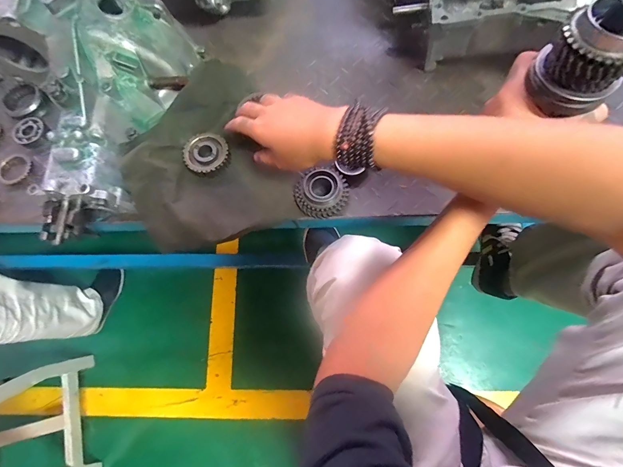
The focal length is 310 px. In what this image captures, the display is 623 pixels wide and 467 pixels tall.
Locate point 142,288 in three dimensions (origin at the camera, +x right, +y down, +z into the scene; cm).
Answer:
(-62.2, 20.3, 114.8)

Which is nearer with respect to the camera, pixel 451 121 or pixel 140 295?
pixel 451 121

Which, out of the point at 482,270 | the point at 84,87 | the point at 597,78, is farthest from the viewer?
the point at 482,270

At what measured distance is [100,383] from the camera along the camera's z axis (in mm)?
1089

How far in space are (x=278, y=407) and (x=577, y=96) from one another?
1093 millimetres

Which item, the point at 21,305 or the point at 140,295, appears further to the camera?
the point at 140,295

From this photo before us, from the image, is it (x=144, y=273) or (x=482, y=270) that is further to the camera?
(x=144, y=273)

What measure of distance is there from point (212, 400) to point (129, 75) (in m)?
0.97

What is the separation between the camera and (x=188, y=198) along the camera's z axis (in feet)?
1.53

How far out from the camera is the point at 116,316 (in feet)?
3.72

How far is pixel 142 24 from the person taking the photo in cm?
45.3

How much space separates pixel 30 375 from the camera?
89.1 cm

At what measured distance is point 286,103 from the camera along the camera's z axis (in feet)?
1.23

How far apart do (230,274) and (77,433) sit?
2.192 feet

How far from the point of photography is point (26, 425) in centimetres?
103.8

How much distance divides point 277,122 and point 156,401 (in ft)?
3.66

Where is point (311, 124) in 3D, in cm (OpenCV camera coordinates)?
(0.0, -11.3, 32.3)

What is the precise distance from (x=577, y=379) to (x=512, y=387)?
2.220 feet

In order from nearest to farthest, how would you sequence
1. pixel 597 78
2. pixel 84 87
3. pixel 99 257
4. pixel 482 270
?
pixel 597 78
pixel 84 87
pixel 482 270
pixel 99 257

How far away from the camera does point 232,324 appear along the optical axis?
1.11m

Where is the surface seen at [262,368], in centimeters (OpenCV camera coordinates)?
(-17.5, 48.4, 111.1)

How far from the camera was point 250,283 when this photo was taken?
3.843 ft

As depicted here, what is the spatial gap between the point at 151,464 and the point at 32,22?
4.169ft
